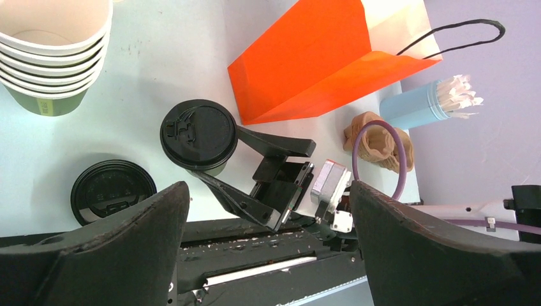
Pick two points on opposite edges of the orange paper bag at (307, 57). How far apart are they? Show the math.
Actual size: about 33.0 cm
Edge pixels: (232, 83), (427, 18)
Size in pixels = sqrt((427 - 232)^2 + (83 - 18)^2) = 206 px
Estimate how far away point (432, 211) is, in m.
0.353
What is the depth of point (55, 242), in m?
0.071
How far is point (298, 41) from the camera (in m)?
0.362
